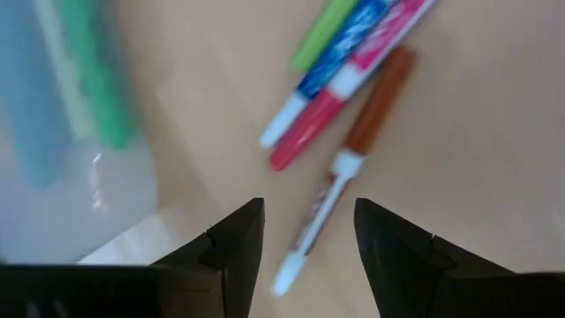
The range from the camera to the blue marker seen at (331, 71) is 0.13m.
The range from the camera to the red marker seen at (349, 88) is 0.13m.
The range from the camera to the green marker seen at (325, 34) is 0.13m.
The range from the camera to point (324, 137) is 0.15m.
The range from the camera to point (436, 259) is 0.06m.
